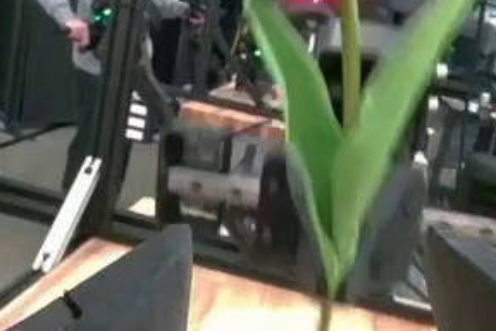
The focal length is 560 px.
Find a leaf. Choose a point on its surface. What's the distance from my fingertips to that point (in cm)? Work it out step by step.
Where the fingertips would meet: at (324, 253), depth ≈ 10.9 cm
Leaf: at (400, 78), depth ≈ 16.0 cm
Forward = object depth − fingertip depth = 16.0 − 10.9 = 5.1 cm
Right of the fingertips ≈ 2.7 cm
Down from the fingertips ≈ -4.1 cm
Total distance = √(forward² + right² + down²) = √(5.1² + 2.7² + (-4.1)²) = 7.1 cm
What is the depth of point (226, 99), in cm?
193.6
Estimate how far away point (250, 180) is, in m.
0.27
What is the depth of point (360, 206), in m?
0.17
